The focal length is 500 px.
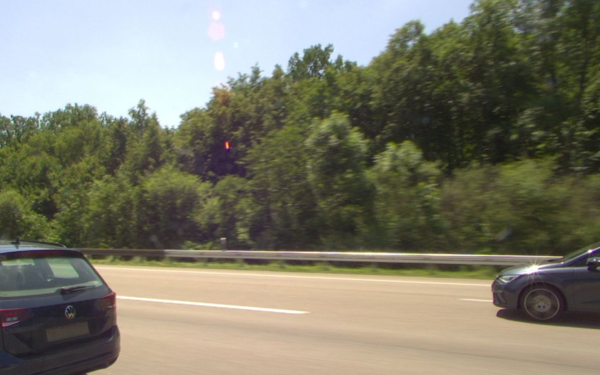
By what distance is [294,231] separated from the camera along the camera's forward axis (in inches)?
1013

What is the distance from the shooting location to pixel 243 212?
28.9 meters

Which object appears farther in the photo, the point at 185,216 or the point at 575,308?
the point at 185,216

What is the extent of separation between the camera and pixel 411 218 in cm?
2440

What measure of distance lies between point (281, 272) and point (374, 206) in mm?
7472

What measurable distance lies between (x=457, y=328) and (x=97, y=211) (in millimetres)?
29050

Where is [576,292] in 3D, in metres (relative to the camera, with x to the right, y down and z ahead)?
(4.46, 1.67, 8.71)

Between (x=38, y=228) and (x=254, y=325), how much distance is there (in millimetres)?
37748

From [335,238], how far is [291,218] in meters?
2.87

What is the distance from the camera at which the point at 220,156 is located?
126 ft

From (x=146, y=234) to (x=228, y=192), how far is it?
245 inches

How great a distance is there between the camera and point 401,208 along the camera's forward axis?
25816mm

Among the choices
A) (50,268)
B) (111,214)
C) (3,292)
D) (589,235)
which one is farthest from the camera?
(111,214)

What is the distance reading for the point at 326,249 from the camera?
24545 millimetres

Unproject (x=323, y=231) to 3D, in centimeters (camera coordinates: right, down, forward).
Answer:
(110, 216, 2541)

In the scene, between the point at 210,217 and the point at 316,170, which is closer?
the point at 316,170

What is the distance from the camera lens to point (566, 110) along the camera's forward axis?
1219 inches

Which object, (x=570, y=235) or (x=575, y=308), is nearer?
(x=575, y=308)

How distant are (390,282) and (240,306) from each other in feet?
22.8

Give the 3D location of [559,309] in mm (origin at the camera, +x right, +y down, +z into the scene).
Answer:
(4336, 2008, 8995)

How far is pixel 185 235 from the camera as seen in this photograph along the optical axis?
29676 mm

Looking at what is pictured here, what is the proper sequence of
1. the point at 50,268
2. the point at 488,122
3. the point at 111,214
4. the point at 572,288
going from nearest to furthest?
the point at 50,268
the point at 572,288
the point at 111,214
the point at 488,122

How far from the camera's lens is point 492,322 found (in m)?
8.86
